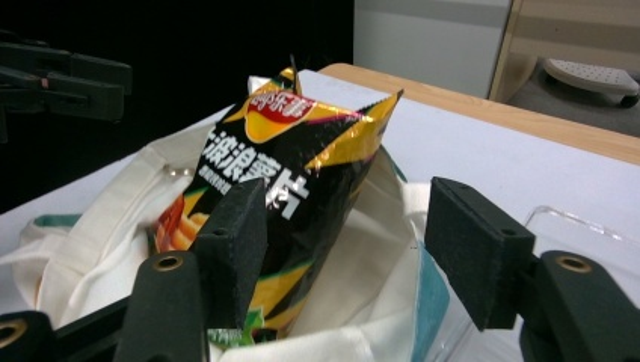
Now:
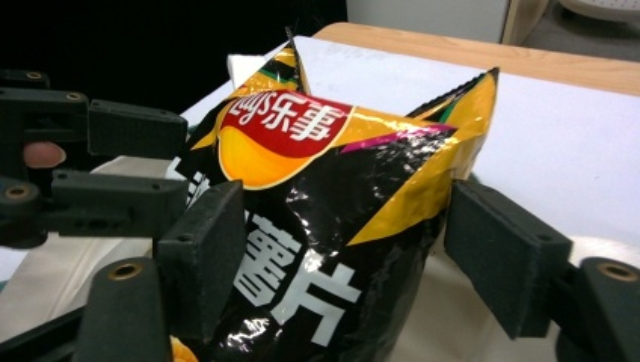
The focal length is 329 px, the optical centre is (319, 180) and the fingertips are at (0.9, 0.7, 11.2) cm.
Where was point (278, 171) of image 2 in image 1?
[274, 131]
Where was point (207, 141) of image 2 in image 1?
[236, 117]
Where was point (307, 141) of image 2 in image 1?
[290, 116]
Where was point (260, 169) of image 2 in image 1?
[265, 131]
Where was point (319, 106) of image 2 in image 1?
[299, 99]
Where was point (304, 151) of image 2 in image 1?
[288, 121]
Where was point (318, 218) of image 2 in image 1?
[291, 153]
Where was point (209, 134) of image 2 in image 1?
[237, 113]
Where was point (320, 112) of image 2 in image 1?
[299, 102]
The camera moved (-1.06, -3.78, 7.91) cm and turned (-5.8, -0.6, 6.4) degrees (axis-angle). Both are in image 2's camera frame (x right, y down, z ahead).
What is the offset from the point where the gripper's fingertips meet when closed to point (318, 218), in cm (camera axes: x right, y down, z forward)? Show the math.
In image 1: (291, 153)
Lens distortion: small
Corrected for the turn = (291, 153) rotated by (5.8, 0.6, -6.4) degrees = (289, 122)
Parallax in y = 122 − 218 = -96 px
Pixels from centre = 122 − 180 = -58 px
Depth = (focal length × move down − pixels from centre × move ahead) / parallax = (329 × (-3.78) − (-58) × 7.91) / (-96) = (-1243.62 − (-458.78)) / (-96) = -784.84 / (-96) = 8.2 cm
Right of the camera = (x − centre x) × depth / focal length = (318 − 319) × 8.2 / 329 = 0.0 cm
Down from the camera = (y − centre y) × depth / focal length = (218 − 180) × 8.2 / 329 = 0.9 cm
From the fingertips = (right, down, depth) − fingertips = (0.0, 0.9, 8.2) − (0.9, 0.7, 11.2) = (-0.9, 0.2, -3.0) cm
Between the fingers? maybe
